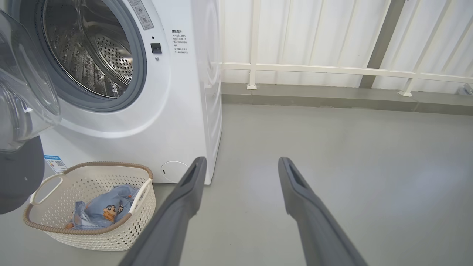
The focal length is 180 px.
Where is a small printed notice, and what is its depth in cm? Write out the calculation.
Location: (179, 37)
Endpoints: (179, 30), (181, 53)
Size in pixels = √((181 − 179)² + (53 − 30)²) = 23 px
Real size ≈ 4.4 cm
Distance = focal length × real size / size in pixels = 180 × 4.4 / 23 = 34.4 cm
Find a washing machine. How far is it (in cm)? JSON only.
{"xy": [161, 63], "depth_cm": 41.9}
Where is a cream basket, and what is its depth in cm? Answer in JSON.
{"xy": [89, 179], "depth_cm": 57.1}
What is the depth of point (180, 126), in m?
0.494
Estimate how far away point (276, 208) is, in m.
0.574
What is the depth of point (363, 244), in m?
0.480
